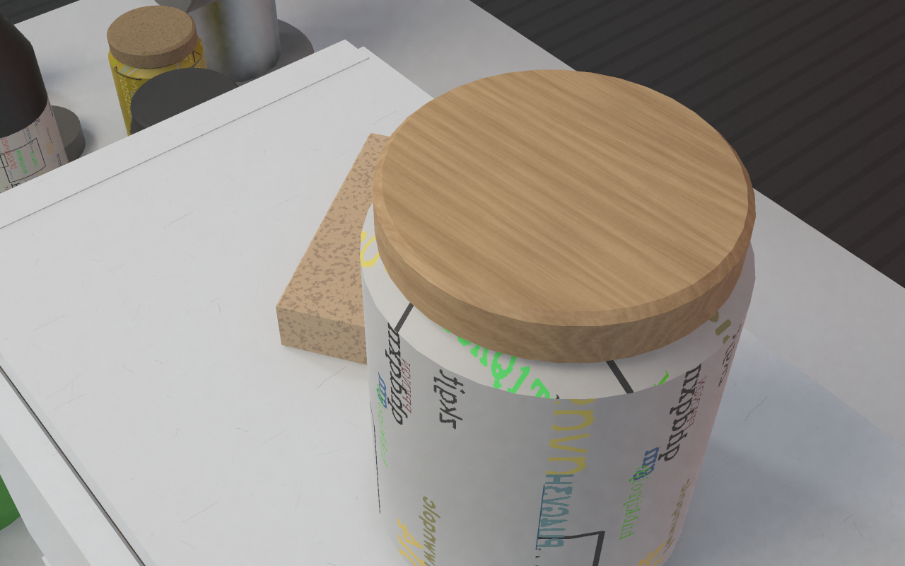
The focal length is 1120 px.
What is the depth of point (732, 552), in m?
0.31
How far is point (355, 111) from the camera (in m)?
0.45
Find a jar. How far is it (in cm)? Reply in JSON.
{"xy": [550, 319], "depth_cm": 21.4}
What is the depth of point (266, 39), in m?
0.95
